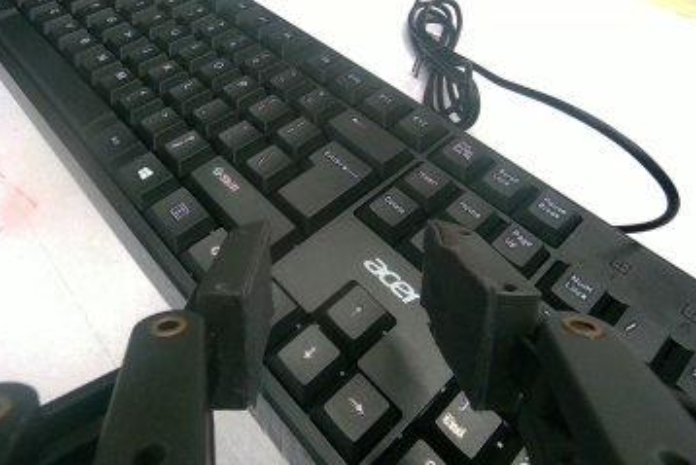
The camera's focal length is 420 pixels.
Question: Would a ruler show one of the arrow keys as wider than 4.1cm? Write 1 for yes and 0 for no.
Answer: 0

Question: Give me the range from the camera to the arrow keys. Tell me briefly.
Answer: About 11.9cm from the camera.

